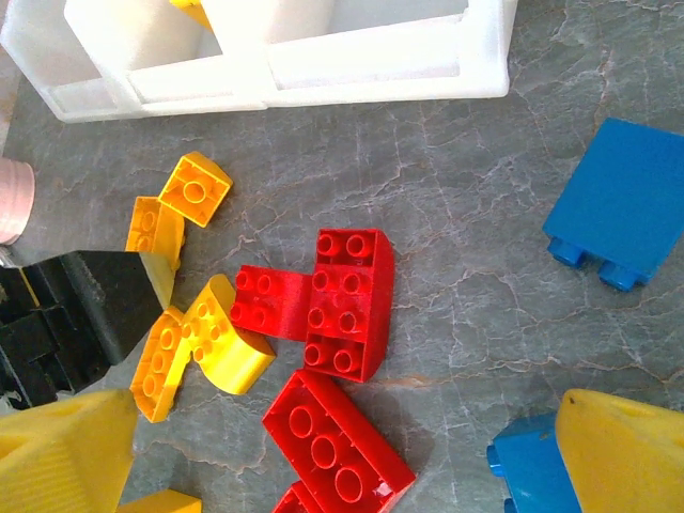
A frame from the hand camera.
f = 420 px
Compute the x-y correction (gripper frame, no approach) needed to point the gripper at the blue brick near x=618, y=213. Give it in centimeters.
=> 7.8 cm to the right / 3.1 cm up
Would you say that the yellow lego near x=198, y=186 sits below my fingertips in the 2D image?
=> no
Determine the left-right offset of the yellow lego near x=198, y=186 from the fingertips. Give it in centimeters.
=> 9.0 cm to the left
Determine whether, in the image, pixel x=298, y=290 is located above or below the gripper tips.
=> above
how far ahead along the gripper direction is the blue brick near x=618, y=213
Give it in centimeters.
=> 4.3 cm
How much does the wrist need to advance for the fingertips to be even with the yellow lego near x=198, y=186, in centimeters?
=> 17.6 cm
